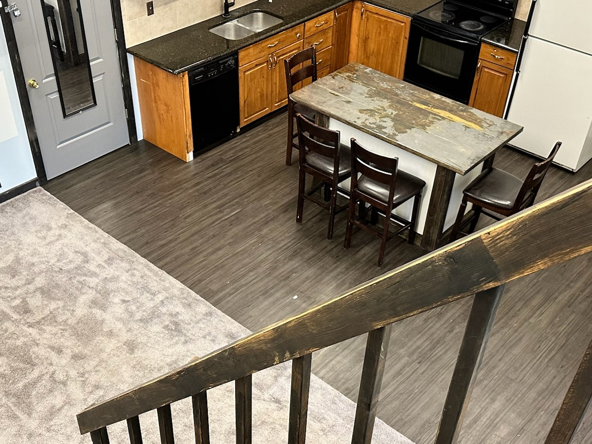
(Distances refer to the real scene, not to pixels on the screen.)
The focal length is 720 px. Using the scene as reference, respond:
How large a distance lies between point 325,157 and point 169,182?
56.3 inches

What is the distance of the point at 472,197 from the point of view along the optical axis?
522cm

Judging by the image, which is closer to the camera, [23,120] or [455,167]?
[455,167]

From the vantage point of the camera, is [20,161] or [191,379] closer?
[191,379]

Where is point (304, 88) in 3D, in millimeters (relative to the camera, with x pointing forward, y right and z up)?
(5686, 66, 1027)

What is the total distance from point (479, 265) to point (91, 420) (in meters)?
1.80

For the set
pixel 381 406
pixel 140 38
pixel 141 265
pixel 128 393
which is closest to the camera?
pixel 128 393

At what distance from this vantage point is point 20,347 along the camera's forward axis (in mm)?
4566

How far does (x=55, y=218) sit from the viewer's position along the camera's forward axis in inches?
225

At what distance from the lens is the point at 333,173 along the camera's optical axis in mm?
5378

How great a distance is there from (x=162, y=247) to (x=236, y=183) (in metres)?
1.02

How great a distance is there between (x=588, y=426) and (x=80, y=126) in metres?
4.56

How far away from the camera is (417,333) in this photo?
4.69m

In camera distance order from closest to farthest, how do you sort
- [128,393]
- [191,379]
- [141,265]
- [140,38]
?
1. [191,379]
2. [128,393]
3. [141,265]
4. [140,38]

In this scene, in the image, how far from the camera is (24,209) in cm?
578

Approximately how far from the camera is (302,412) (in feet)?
4.80

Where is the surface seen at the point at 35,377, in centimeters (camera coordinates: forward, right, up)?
(437, -161, -97)

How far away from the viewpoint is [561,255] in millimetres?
824

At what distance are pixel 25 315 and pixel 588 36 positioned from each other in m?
4.69

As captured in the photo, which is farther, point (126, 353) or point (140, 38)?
point (140, 38)

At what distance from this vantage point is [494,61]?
6436mm

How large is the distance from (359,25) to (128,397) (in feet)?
19.6

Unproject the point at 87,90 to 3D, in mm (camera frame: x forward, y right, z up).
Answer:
(6086, -1734, 1083)
